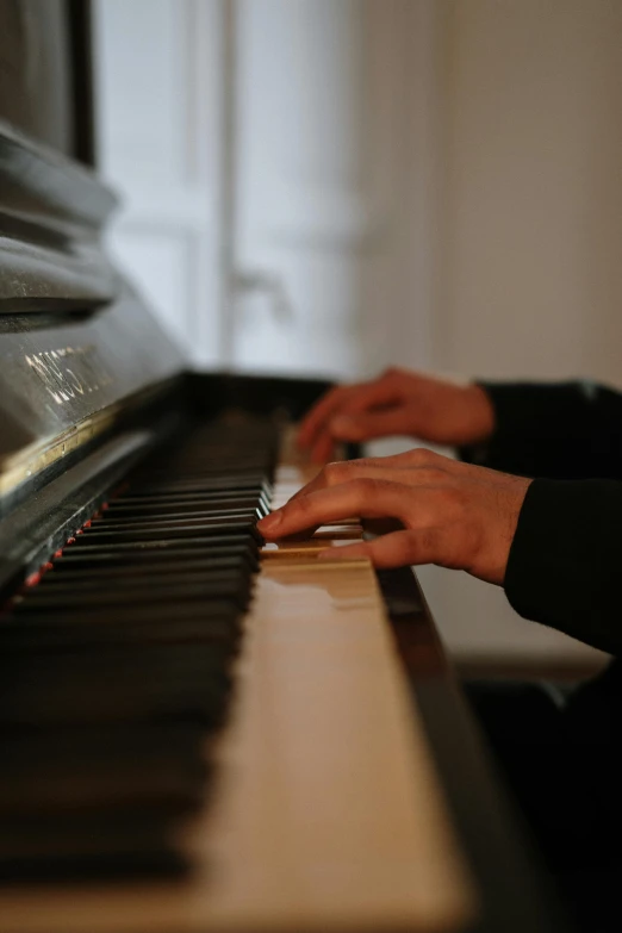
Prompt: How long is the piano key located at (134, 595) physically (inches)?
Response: 3.7 in, roughly.

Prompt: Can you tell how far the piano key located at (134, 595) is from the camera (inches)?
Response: 23.0 in or so.

